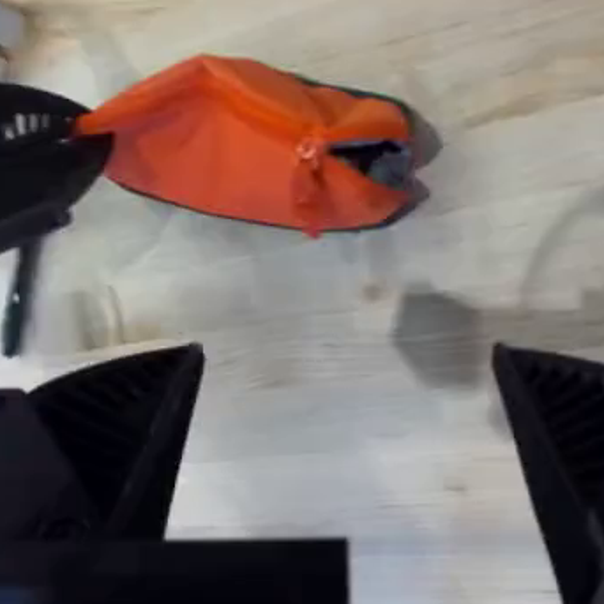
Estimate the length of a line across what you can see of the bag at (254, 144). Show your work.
Real span ≈ 8.9 cm
Endpoints: (238, 219), (272, 67)
Span in the image = √((272 − 238)² + (219 − 67)²) = 156 px
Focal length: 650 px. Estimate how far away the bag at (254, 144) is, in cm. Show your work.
Distance from the camera = focal length × real span ÷ span in the image = 650 × 8.9 ÷ 156 = 37.1 cm
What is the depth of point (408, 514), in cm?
40.3
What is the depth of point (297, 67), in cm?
41.9
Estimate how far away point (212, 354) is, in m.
0.451
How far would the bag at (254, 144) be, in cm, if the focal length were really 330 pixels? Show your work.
Distance from the camera = focal length × real span ÷ span in the image = 330 × 8.9 ÷ 156 = 18.8 cm
